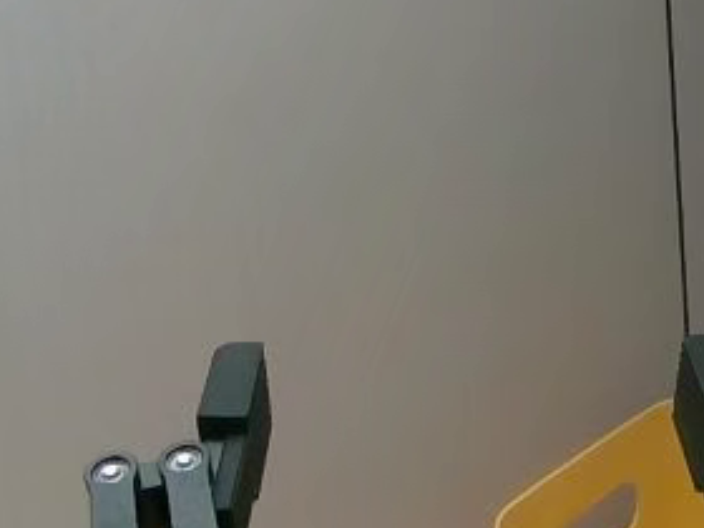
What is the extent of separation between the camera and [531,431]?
1.736 feet

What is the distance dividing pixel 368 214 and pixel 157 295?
0.345 feet

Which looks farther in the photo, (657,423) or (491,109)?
(657,423)

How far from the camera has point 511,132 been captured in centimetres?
49.2

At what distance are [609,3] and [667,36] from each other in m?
0.059

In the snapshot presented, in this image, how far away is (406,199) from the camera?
0.455 metres

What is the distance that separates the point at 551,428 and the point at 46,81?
326mm

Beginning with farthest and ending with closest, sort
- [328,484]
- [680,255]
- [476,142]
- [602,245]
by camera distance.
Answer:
[680,255] → [602,245] → [476,142] → [328,484]

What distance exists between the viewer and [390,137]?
44.5 cm

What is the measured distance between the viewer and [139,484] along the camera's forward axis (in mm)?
169

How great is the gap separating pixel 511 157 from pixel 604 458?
173 millimetres

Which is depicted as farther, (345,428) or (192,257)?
(345,428)

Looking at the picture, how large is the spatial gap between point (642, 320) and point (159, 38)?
1.130ft

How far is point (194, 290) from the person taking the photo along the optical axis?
1.290 ft

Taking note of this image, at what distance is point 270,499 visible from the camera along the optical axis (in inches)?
16.84

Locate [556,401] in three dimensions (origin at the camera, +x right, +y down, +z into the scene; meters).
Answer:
(0.112, 0.074, 0.540)

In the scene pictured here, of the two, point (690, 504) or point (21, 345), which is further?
point (690, 504)

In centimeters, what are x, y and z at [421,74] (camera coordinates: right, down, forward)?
(3.2, -8.7, 45.0)

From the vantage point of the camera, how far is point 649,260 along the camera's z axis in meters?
0.581

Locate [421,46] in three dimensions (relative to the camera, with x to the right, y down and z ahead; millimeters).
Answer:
(32, -100, 448)

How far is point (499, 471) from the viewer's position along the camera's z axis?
0.517m

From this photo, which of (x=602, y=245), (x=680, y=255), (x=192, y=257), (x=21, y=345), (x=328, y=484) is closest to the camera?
(x=21, y=345)

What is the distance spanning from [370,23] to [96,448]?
0.677 feet
